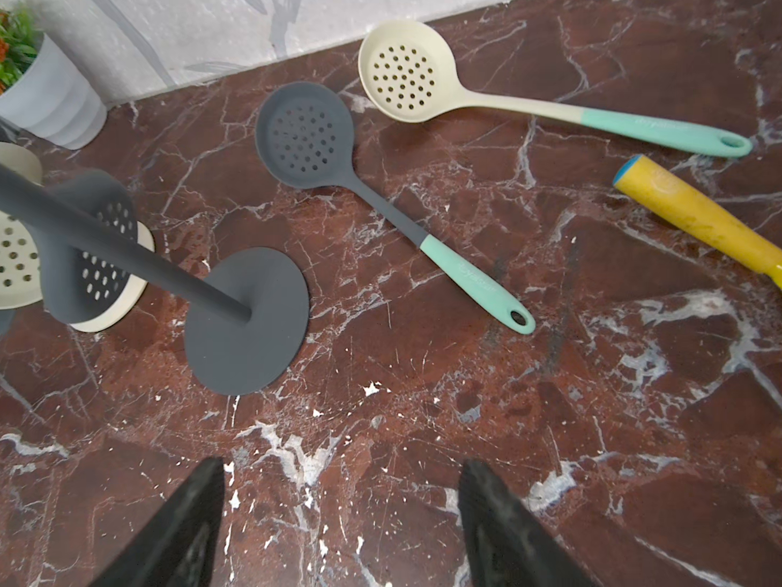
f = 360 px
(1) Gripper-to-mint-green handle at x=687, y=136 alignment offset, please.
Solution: Right by 26.4 cm / up by 4.8 cm
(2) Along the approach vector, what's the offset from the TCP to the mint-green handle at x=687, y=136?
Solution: 22.7 cm
